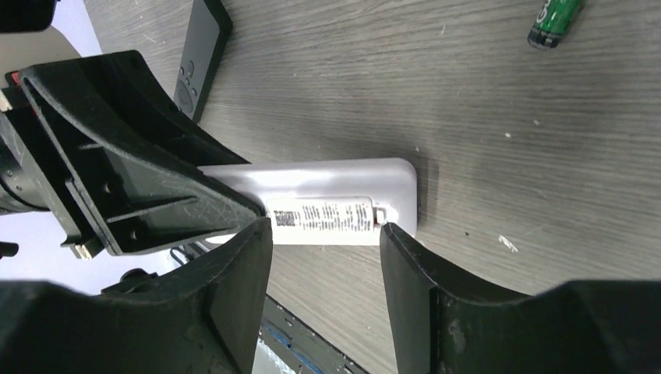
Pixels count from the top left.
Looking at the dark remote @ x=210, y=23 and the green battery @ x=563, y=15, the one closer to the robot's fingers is the green battery.
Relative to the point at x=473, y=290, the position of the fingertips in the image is higher.
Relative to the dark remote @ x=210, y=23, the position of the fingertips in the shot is lower.
